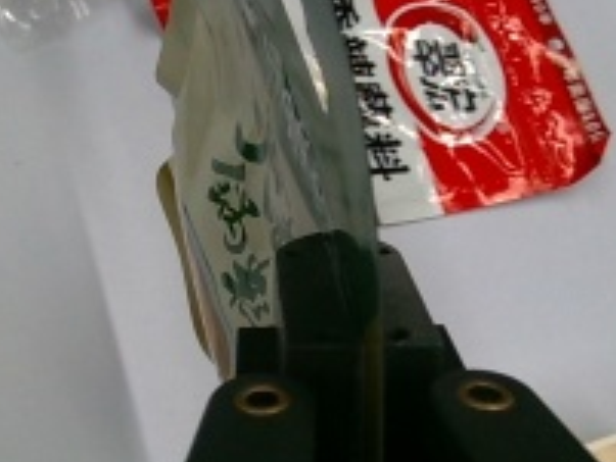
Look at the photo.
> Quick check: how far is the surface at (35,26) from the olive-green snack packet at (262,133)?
Approximately 0.263 meters.
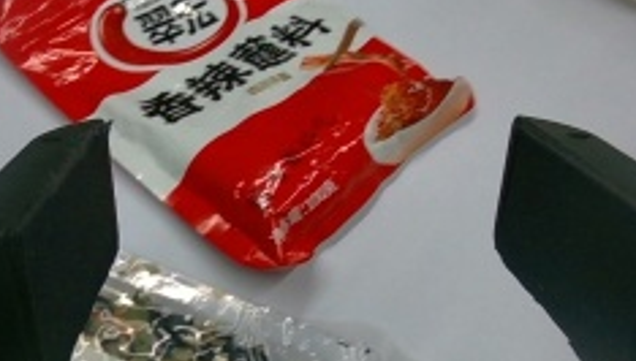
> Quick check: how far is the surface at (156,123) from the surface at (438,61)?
Approximately 0.150 meters.
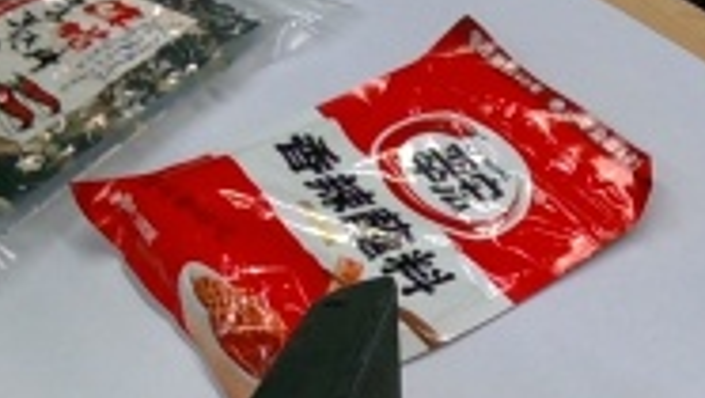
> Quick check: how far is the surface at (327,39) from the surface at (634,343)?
Approximately 0.253 meters.
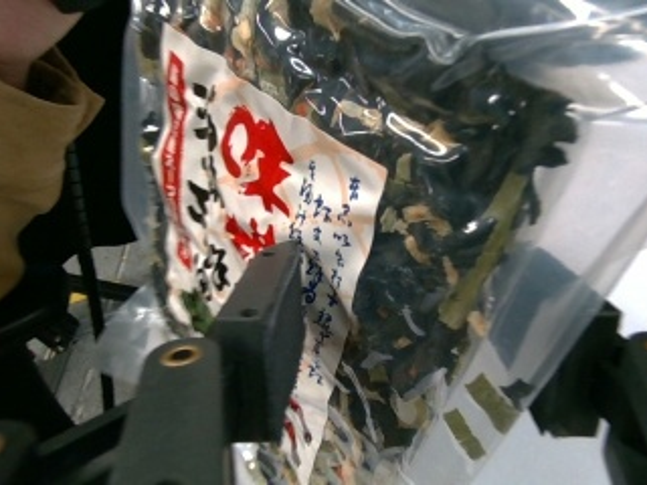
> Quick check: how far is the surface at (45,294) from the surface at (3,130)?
Approximately 0.172 meters.
